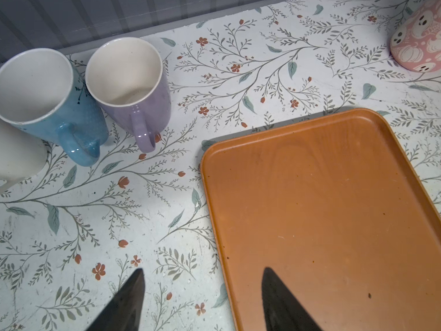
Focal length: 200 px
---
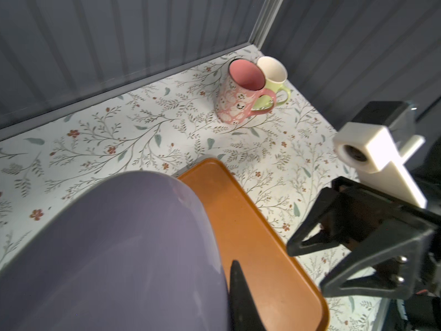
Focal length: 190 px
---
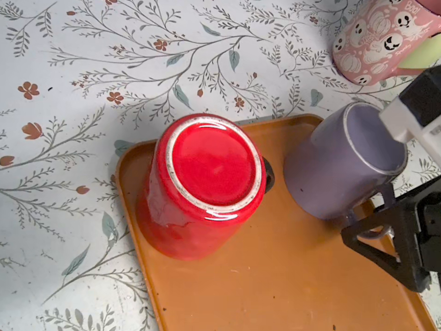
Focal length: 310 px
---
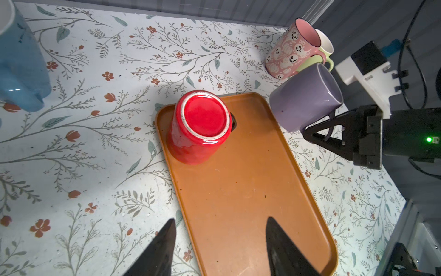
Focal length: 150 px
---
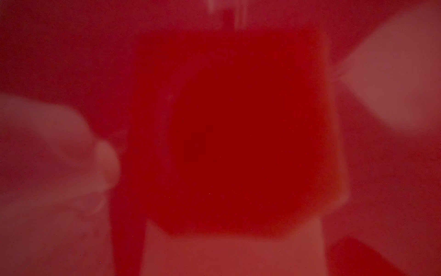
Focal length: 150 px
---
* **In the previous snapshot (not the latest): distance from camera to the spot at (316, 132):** 27.4 centimeters
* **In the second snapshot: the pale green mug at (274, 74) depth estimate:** 48.9 centimeters
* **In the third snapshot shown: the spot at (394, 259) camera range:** 26.2 centimeters
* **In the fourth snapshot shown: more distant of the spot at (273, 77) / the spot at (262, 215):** the spot at (273, 77)
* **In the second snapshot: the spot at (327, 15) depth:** 51.1 centimeters
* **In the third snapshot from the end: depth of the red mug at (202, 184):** 20.7 centimeters
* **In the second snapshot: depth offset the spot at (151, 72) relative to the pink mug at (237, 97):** 9.2 centimeters
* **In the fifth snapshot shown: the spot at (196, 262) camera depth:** 5.3 centimeters
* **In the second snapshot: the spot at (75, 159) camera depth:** 34.3 centimeters
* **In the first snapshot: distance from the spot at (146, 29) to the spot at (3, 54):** 25.7 centimeters
